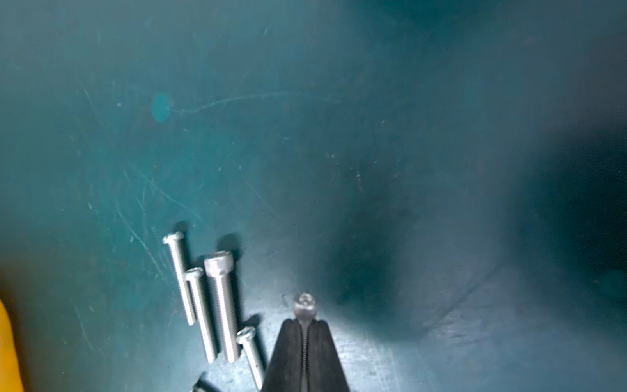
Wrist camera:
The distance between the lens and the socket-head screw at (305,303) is 11.9 cm.
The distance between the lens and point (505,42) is 11.2 cm.
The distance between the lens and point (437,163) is 11.6 cm.
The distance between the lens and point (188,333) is 13.1 cm.
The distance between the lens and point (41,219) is 14.1 cm.
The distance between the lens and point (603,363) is 11.1 cm.
